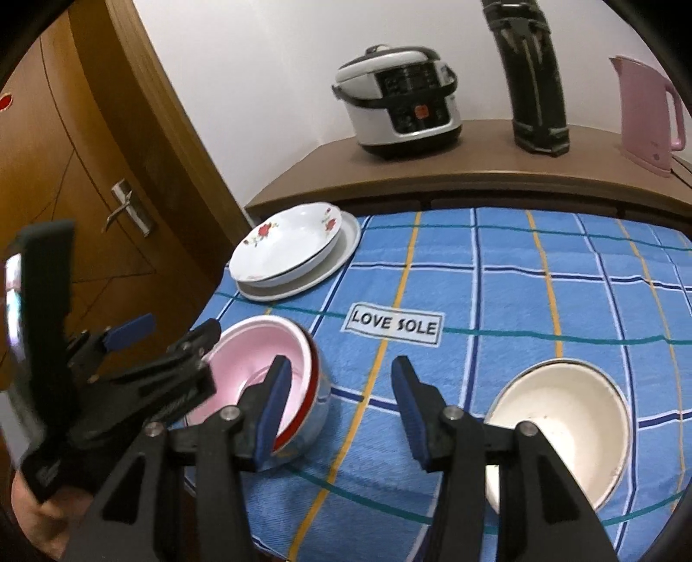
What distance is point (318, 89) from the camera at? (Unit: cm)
61.0
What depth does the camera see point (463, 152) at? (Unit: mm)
370
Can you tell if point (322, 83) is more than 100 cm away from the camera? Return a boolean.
False
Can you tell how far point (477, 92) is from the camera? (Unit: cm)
46.2
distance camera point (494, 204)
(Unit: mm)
325
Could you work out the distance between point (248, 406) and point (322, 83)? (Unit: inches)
32.9
